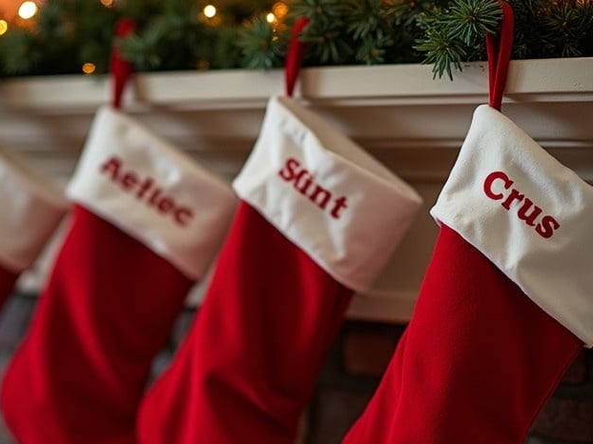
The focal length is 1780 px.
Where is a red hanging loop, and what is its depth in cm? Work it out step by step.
Position in the image: (500, 54)
Edge pixels: (497, 110), (505, 1)
Apparent size = √((505 - 497)² + (110 - 1)²) = 109 px
Real size ≈ 9.0 cm
Depth = focal length × real size / apparent size = 1780 × 9.0 / 109 = 147.0 cm
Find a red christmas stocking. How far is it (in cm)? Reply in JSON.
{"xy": [267, 347], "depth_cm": 164.1}
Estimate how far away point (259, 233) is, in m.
1.633
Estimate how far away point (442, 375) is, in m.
1.469
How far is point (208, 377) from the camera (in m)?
1.644
